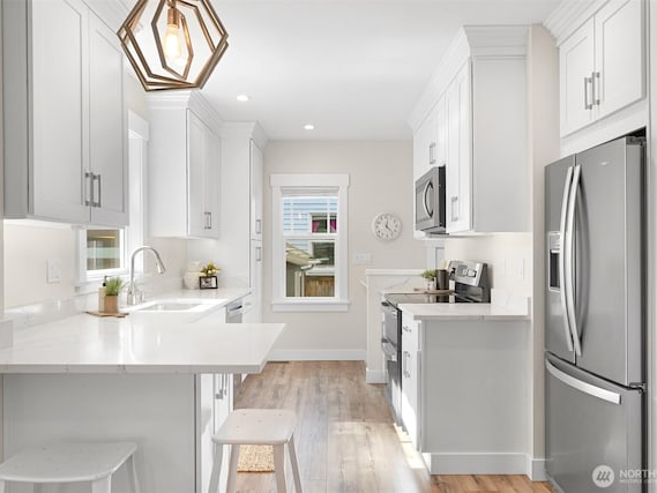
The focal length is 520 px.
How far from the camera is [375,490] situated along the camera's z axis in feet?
8.96

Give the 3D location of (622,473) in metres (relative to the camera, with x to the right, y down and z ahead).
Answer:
(1.15, 0.89, 2.03)

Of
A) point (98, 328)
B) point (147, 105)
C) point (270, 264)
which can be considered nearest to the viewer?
point (98, 328)

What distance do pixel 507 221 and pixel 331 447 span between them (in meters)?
1.78

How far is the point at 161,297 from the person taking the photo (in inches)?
154

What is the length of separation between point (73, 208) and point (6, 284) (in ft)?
1.54

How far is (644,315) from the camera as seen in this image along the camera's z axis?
2.00 metres

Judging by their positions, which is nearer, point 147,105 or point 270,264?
point 147,105

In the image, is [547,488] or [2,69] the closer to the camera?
[2,69]

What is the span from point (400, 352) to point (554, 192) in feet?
4.89

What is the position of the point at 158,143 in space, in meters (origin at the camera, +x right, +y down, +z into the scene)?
(-1.32, -0.80, 4.03)

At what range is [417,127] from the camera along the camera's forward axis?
4.76 metres

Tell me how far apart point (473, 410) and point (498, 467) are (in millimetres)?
340

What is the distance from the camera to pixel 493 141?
2.96 metres

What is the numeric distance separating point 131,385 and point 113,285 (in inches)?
45.9

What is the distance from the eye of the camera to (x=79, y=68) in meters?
2.08

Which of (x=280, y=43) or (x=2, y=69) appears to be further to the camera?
(x=280, y=43)

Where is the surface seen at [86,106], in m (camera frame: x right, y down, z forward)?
(-0.99, -0.57, 2.13)

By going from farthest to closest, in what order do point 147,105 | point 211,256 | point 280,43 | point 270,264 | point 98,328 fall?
point 270,264
point 211,256
point 147,105
point 280,43
point 98,328

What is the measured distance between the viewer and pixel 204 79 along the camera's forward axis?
4.32 feet

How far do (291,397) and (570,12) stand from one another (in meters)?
3.46

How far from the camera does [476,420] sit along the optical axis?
2.90m

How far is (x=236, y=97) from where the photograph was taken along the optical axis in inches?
167
